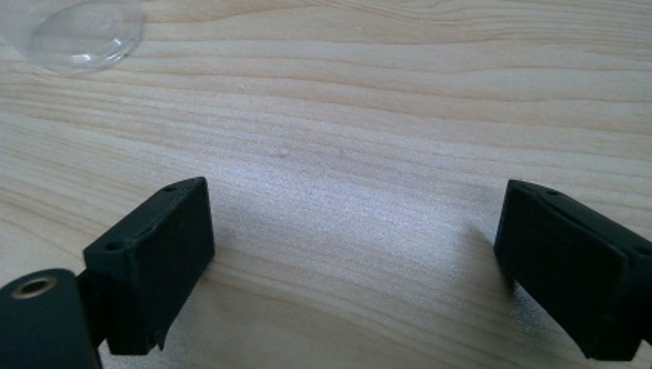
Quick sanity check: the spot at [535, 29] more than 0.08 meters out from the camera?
yes
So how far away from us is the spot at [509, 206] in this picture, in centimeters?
8.4 centimeters
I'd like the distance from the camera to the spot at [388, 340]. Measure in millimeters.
88 millimeters
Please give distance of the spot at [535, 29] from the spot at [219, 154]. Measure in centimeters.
14.1 centimeters
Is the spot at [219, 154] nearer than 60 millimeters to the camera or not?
no
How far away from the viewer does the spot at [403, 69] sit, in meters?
0.131 meters
